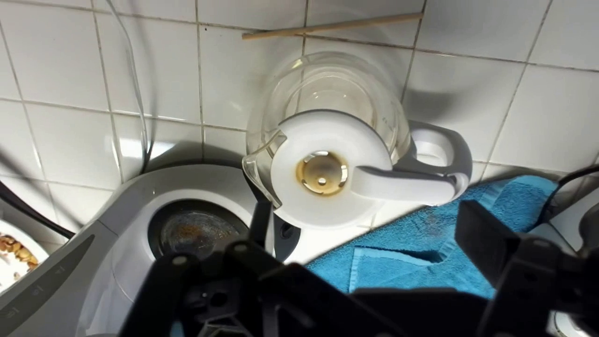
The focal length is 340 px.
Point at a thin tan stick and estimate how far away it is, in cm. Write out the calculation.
Location: (332, 27)
Endpoints: (242, 37), (422, 15)
Size in pixels = √((422 − 242)² + (37 − 15)²) = 181 px
Real size ≈ 18.1 cm
Depth = focal length × real size / size in pixels = 340 × 18.1 / 181 = 34.0 cm
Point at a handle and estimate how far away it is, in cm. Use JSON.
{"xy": [460, 151], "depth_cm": 30.3}
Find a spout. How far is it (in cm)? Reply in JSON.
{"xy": [262, 175], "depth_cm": 27.9}
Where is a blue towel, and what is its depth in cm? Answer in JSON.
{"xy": [412, 234], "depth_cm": 44.4}
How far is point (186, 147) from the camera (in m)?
0.427
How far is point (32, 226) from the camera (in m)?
0.518
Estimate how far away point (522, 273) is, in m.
0.094
